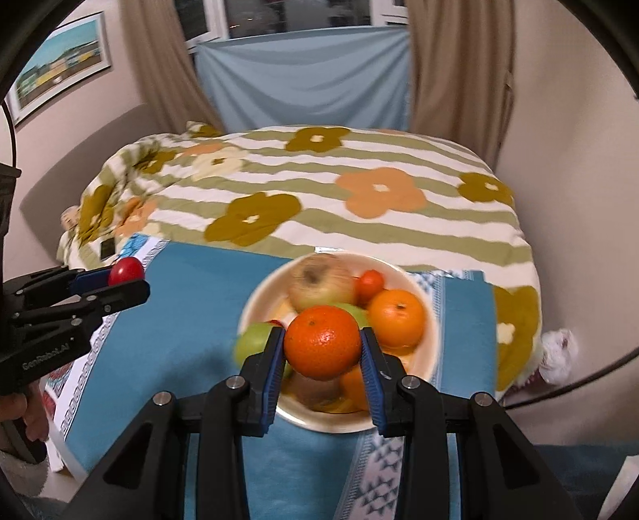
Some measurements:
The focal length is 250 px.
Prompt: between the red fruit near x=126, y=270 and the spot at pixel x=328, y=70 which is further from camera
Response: spot at pixel x=328, y=70

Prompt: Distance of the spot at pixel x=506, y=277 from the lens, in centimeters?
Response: 46.8

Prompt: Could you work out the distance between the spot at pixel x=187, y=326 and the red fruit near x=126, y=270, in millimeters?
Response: 169

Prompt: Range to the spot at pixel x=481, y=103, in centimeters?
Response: 87.1

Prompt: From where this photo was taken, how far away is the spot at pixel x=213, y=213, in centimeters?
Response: 76.4

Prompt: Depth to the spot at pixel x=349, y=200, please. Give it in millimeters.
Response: 717

